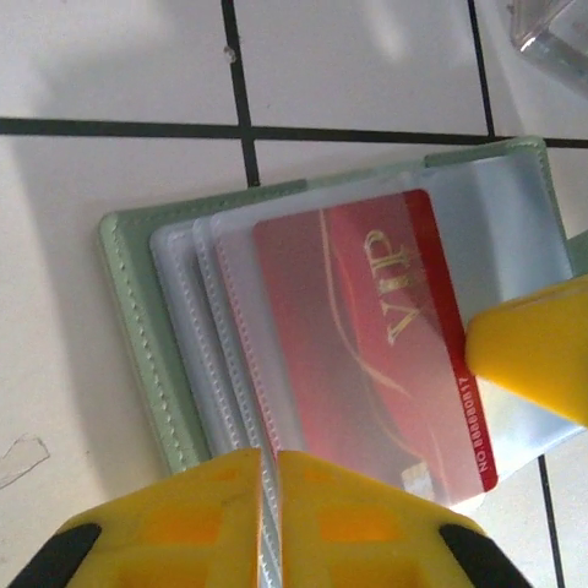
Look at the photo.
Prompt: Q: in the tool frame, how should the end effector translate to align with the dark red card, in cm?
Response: 2.6 centimeters to the right, 1.0 centimeters up.

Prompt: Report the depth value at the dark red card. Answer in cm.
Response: 12.2 centimeters.

